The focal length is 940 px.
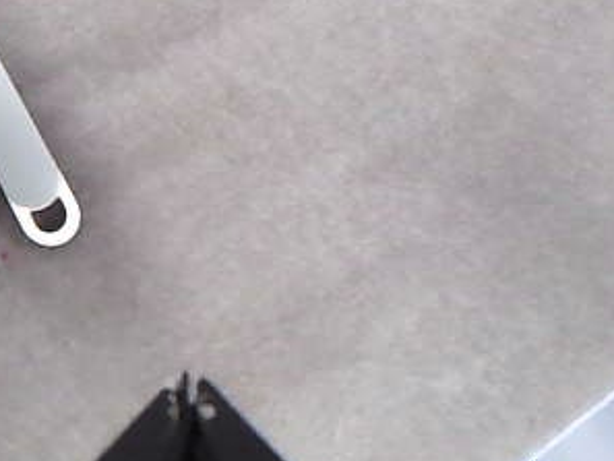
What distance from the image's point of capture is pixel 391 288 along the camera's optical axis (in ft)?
1.029

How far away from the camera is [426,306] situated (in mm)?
315

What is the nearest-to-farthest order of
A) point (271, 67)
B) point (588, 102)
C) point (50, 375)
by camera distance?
point (50, 375)
point (271, 67)
point (588, 102)

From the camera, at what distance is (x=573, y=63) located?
0.354 m

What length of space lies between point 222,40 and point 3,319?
121 millimetres

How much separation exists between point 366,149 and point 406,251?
1.47 inches

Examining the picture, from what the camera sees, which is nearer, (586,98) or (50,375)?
(50,375)

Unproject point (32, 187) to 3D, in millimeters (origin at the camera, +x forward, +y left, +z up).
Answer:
(284, 85, 14)

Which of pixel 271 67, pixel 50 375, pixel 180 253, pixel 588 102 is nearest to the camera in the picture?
pixel 50 375

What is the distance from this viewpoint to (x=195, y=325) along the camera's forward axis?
0.966ft

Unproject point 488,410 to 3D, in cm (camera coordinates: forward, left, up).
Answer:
(31.0, -5.7, -5.7)

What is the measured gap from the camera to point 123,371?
28.5 cm

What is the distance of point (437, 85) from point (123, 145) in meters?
0.113

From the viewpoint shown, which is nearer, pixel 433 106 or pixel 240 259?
pixel 240 259

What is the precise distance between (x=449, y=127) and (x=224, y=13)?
0.289ft

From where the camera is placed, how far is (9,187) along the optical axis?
0.284 m

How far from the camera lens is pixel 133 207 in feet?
0.984

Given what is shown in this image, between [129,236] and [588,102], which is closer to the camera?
[129,236]

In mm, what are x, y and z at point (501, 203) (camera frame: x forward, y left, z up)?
(331, -66, 9)

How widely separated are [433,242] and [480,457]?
0.231 ft

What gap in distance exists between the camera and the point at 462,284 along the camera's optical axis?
32.0cm

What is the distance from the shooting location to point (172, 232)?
30.1 centimetres

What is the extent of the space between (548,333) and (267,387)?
0.316ft
